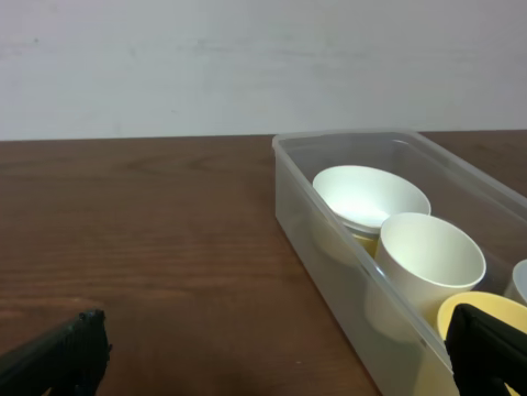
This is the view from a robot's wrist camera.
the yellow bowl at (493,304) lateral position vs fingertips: Right 0.14 meters
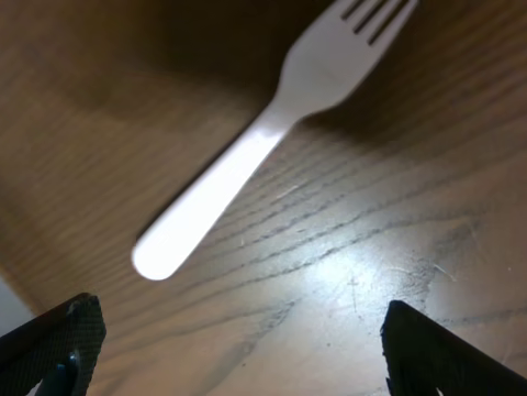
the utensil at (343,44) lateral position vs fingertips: Right 0.04 meters
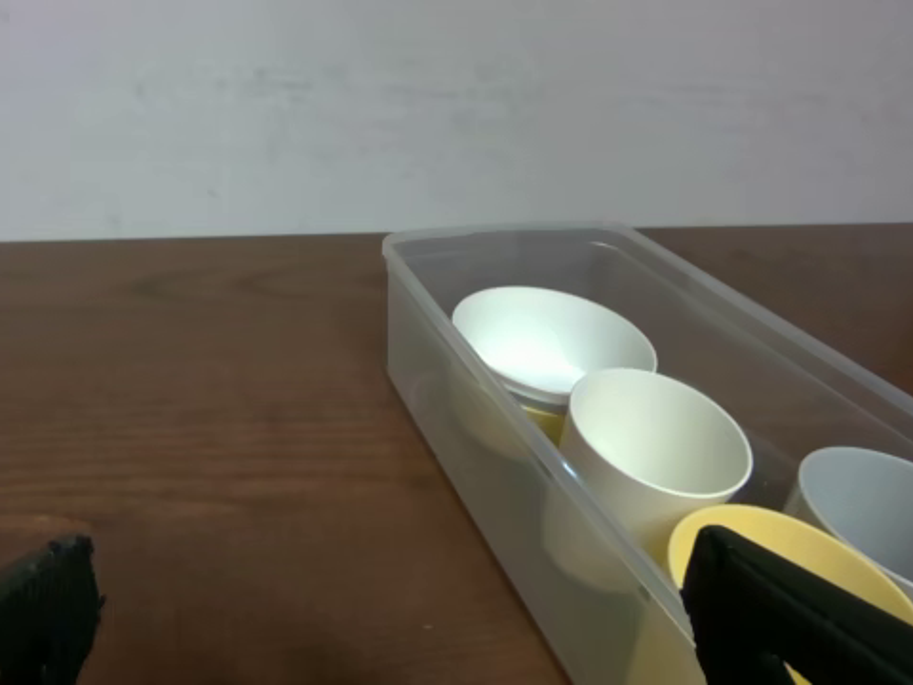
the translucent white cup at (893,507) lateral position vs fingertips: Right 0.21 meters
